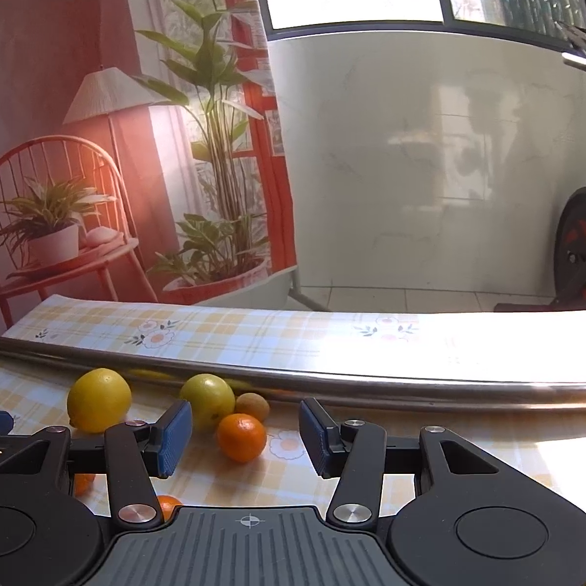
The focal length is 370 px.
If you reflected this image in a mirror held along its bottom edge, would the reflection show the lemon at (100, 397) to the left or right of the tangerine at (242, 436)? left
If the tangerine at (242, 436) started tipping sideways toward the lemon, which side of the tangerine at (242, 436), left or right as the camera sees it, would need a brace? left
